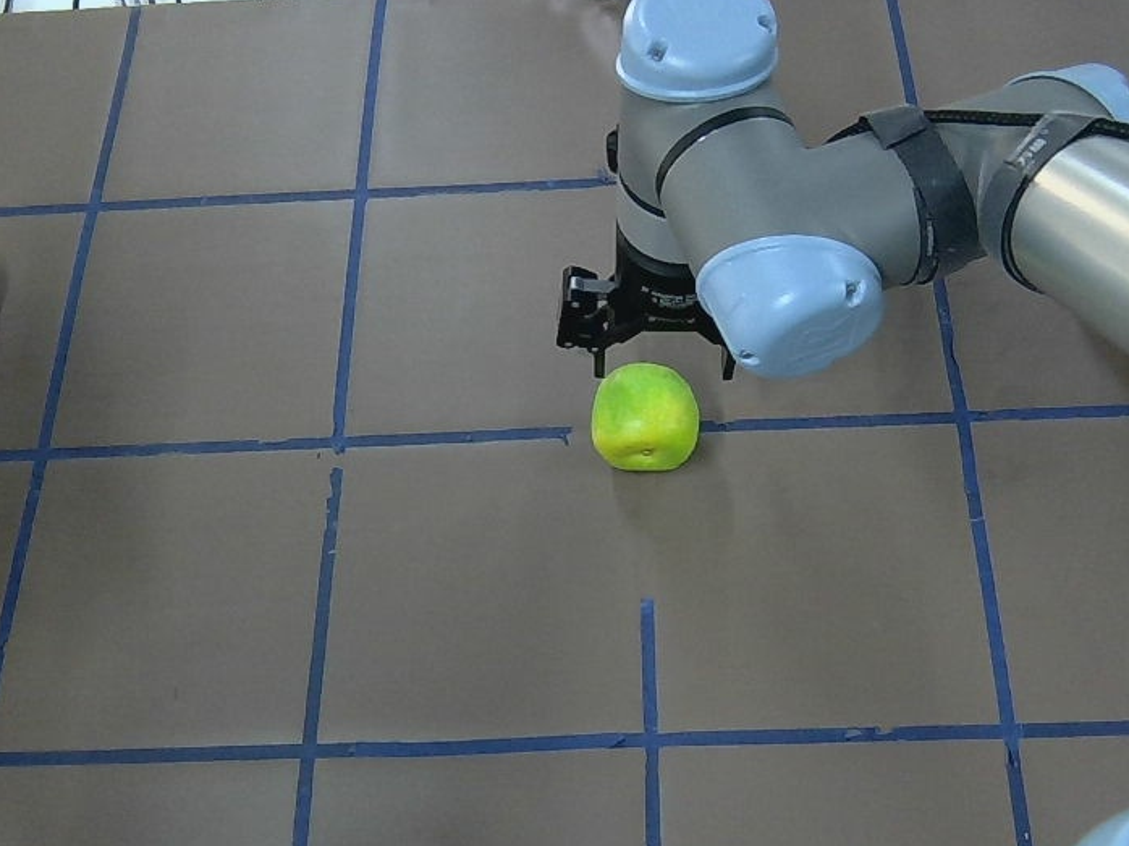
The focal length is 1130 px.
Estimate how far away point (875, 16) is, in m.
1.041
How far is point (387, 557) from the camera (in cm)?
85.2
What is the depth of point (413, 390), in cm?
90.9
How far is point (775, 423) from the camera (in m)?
0.878
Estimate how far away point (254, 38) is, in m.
1.083
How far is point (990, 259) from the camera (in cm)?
52.5
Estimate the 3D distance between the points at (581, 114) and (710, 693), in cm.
53.4
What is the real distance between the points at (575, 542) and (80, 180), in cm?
57.7
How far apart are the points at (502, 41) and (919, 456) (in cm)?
54.9
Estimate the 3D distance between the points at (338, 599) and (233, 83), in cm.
52.0
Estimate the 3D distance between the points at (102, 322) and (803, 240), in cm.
68.9
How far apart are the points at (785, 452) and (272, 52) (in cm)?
62.5
